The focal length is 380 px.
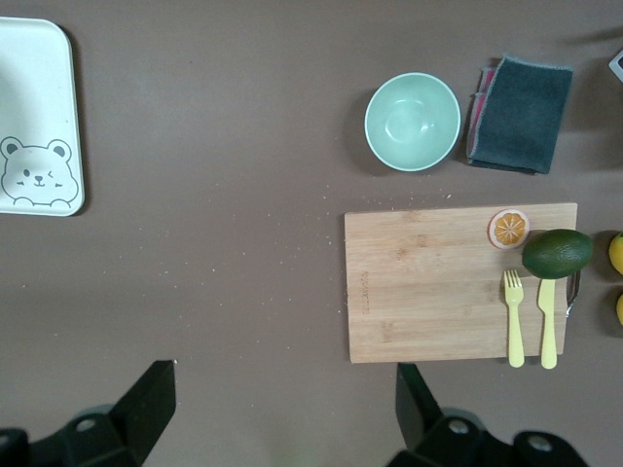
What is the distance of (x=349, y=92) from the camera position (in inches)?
20.30

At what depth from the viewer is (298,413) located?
0.63 meters

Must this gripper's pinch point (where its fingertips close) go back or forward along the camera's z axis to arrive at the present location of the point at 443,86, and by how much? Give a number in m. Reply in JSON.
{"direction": "forward", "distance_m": 0.293}

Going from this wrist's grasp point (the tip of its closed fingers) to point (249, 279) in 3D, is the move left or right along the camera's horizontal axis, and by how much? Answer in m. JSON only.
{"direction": "left", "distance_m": 0.088}

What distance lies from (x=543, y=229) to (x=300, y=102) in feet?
1.27

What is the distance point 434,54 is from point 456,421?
20.05 inches

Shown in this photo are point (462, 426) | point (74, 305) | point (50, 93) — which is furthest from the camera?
point (74, 305)

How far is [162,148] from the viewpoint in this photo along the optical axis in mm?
541

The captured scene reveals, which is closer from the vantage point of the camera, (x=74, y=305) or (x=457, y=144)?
(x=457, y=144)

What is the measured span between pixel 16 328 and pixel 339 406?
1.786 ft

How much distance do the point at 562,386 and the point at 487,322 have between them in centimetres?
17.9

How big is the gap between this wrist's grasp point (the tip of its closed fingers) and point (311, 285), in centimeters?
41.4

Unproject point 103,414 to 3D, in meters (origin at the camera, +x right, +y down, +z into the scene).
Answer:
(-0.063, 0.054, 0.112)

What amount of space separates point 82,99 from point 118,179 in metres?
0.12

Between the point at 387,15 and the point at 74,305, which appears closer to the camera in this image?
the point at 387,15

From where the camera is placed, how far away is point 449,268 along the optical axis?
1.799 feet

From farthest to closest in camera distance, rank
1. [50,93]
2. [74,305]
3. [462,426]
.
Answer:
[74,305] > [50,93] > [462,426]

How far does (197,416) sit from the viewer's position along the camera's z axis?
63.6cm

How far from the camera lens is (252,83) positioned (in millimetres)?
517

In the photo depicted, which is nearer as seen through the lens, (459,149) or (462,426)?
(462,426)

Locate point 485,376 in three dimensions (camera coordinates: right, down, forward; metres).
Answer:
(0.274, 0.225, 0.598)

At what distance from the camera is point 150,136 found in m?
0.54

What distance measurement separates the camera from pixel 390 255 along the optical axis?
54.8 centimetres

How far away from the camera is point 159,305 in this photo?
59.4 cm

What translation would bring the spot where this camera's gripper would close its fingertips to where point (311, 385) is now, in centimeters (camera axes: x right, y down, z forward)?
(0.6, 18.7, 45.1)

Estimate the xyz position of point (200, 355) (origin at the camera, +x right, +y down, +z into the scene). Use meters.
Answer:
(-0.185, 0.196, 0.611)

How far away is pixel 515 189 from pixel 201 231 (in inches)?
18.14
